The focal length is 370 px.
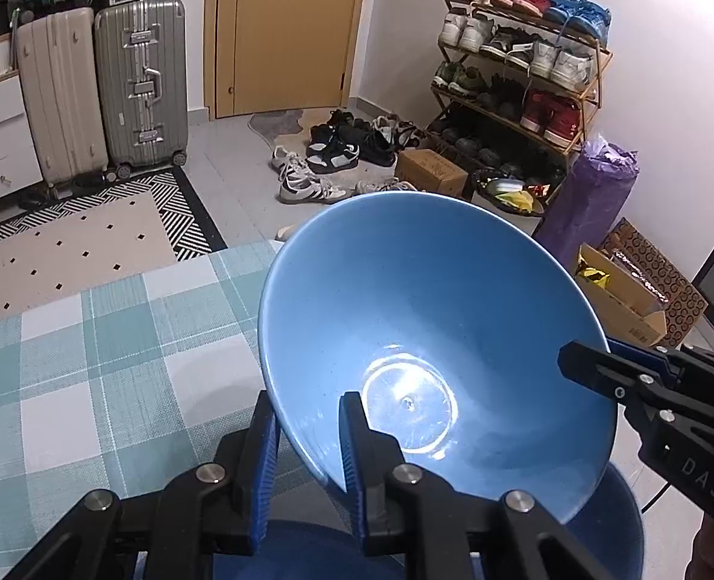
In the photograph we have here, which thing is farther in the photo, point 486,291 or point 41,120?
point 41,120

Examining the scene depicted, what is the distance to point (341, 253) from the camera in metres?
0.188

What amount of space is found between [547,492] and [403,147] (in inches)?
83.96

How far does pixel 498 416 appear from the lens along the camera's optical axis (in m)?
0.195

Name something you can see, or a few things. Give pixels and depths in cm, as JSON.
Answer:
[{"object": "checked tablecloth", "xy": [17, 386], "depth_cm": 25.7}, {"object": "large light blue bowl", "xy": [427, 338], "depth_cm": 22.2}, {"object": "shoe rack", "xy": [518, 85], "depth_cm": 149.1}]

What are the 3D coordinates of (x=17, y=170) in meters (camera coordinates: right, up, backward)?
(-1.540, 0.593, -1.085)

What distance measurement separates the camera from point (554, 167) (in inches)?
59.85

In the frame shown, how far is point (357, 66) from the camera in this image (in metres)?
2.553

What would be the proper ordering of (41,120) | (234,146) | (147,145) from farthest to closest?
(234,146) → (147,145) → (41,120)

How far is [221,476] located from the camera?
0.238 ft

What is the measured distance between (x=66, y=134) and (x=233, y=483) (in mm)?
1818

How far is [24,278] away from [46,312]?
3.675ft

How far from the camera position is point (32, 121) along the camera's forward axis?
3.282 ft

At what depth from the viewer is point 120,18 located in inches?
39.10

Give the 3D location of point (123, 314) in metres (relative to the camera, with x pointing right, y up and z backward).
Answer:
(-0.267, -0.027, -0.361)

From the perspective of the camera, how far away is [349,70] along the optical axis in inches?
98.48

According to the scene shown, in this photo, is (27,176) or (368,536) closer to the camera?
(368,536)

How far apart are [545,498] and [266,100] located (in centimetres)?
276.4
